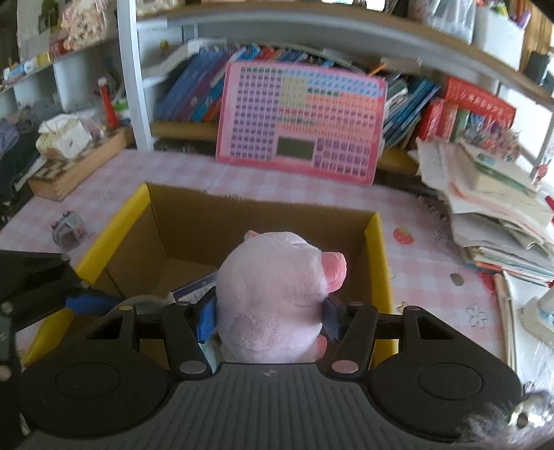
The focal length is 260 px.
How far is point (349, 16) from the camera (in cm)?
31.1
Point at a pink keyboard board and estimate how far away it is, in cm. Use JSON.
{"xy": [301, 121], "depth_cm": 45.7}
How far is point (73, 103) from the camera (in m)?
0.641
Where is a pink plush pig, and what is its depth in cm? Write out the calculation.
Pixel: (273, 294)
Edge pixels: (216, 296), (326, 298)
Size in the image = sqrt((326 - 216)**2 + (298 - 296)**2) = 110 px
Physical size ~ 5.1 cm
Depth = focal length * physical size / size in the image = 260 * 5.1 / 110 = 12.1 cm
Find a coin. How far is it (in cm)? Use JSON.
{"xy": [456, 278], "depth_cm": 31.5}
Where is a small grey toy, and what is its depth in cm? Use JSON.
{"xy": [68, 230], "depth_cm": 31.2}
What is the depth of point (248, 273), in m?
0.117
